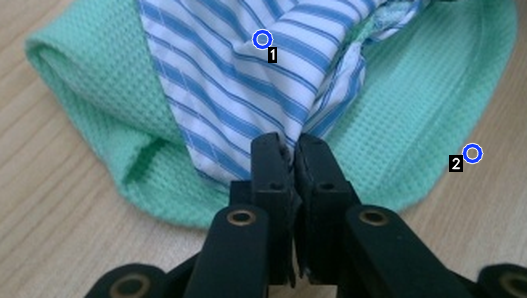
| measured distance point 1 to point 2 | 0.090 meters |
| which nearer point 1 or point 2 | point 1 |
